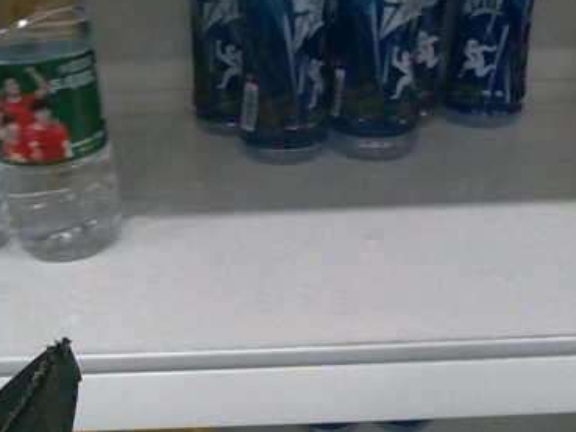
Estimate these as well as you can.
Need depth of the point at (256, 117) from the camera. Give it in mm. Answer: Estimated at 471 mm.
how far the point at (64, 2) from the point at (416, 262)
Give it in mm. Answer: Close to 232 mm.
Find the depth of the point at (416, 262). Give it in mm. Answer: The depth is 361 mm.
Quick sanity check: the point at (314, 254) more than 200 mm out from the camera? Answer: Yes
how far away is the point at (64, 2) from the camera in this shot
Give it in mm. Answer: Around 303 mm.
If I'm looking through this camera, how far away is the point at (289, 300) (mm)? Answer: Close to 331 mm.
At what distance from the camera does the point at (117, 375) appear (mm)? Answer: 290 mm from the camera.
